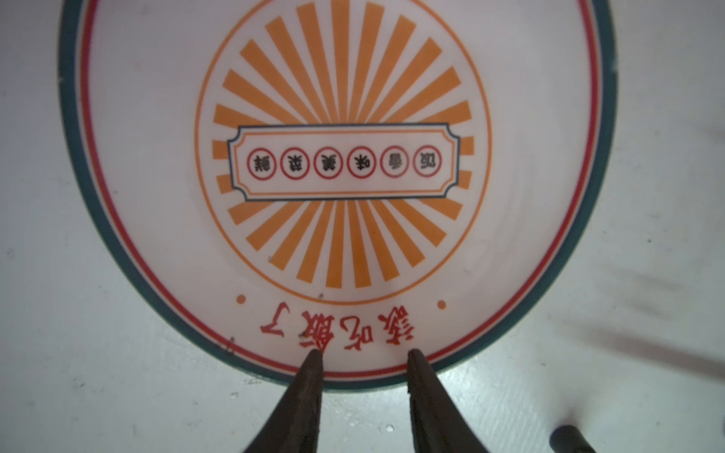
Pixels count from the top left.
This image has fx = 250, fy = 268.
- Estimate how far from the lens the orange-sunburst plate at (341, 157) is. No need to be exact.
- About 0.10 m.
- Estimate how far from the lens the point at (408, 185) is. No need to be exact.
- About 0.10 m.
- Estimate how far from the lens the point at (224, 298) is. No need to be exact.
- About 0.11 m.
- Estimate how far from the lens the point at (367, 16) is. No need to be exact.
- About 0.09 m.
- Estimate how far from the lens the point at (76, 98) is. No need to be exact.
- About 0.09 m.
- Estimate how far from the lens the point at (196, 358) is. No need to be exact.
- About 0.12 m.
